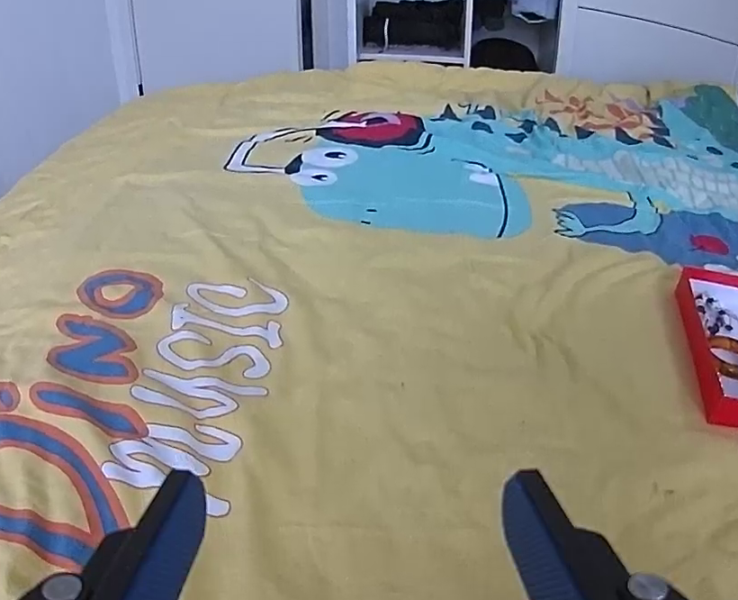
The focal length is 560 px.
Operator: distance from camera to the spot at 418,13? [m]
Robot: 1.692 m
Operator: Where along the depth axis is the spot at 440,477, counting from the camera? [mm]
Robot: 396 mm
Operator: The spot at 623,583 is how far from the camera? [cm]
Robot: 7.7 cm
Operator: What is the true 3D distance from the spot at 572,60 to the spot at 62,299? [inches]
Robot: 63.7 in
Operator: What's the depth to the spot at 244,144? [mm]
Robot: 938 mm
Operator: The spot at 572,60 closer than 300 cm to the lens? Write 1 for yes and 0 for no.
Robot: 1
